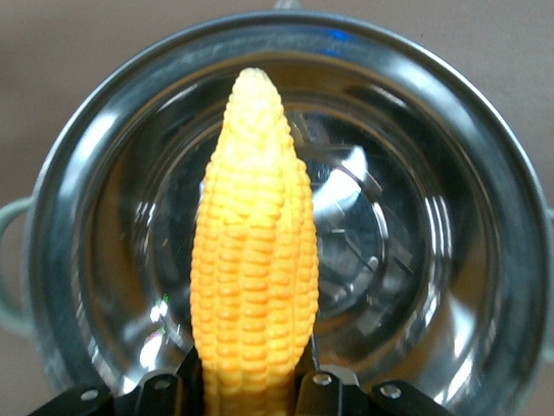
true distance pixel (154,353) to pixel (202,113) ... 5 inches.
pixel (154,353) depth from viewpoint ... 8 inches.
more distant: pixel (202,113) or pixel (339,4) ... Pixel (339,4).
